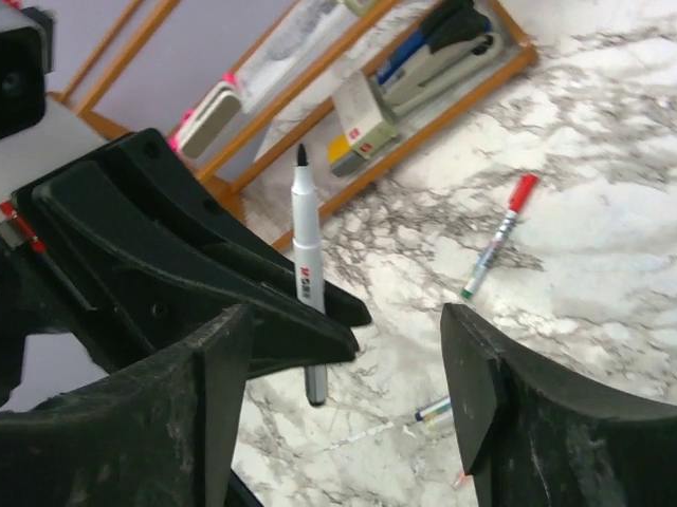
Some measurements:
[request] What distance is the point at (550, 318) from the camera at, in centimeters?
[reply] About 40cm from the camera.
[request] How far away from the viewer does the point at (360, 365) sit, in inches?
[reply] Looks like 21in.
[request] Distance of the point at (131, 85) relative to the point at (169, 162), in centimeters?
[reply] Just about 59cm.
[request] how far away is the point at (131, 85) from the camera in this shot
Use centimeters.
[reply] Looks like 69cm.
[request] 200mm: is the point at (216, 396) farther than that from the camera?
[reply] no
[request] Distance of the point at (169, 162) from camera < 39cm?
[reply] yes
